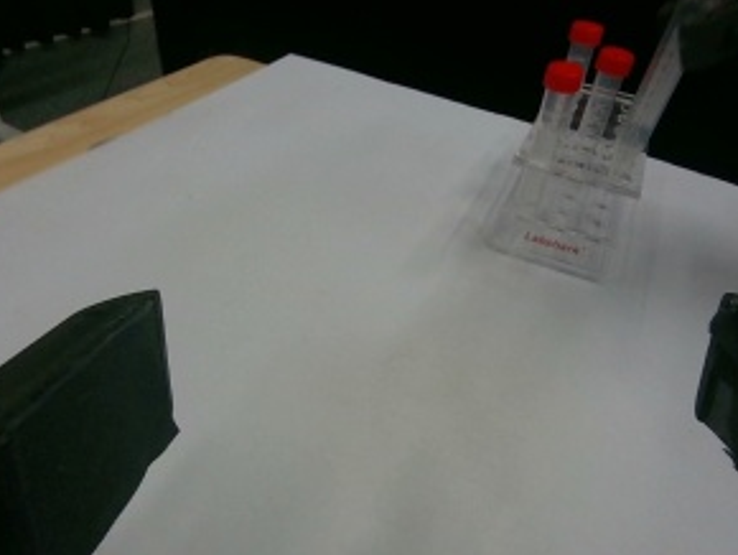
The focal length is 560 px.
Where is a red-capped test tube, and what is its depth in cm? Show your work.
Pixel: (563, 77)
Edges: (544, 167), (566, 63)
Size in the image = sqrt((566 - 544)^2 + (167 - 63)^2) = 106 px
Physical size ≈ 6.2 cm
Distance = focal length * physical size / size in the image = 560 * 6.2 / 106 = 32.8 cm
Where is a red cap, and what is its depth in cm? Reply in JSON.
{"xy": [617, 59], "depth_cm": 34.1}
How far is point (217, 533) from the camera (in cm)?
22.8
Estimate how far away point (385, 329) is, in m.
0.326
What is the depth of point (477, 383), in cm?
30.1
